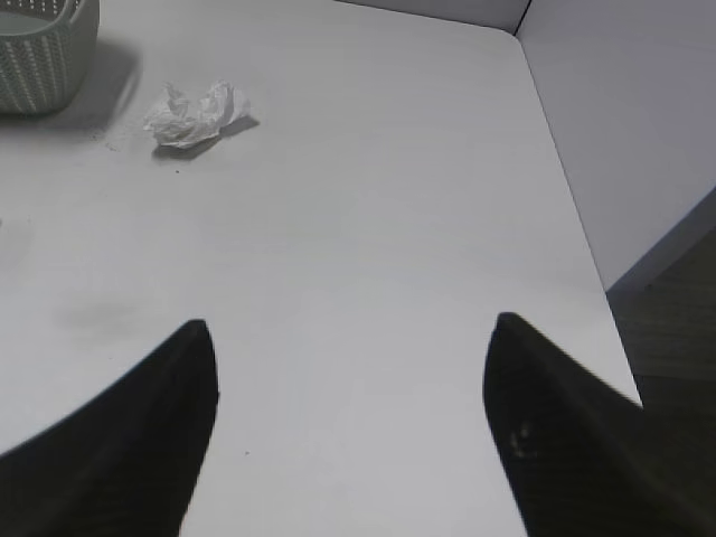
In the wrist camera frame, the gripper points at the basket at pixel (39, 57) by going up.
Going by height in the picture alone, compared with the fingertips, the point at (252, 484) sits lower.
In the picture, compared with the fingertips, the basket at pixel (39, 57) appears higher.
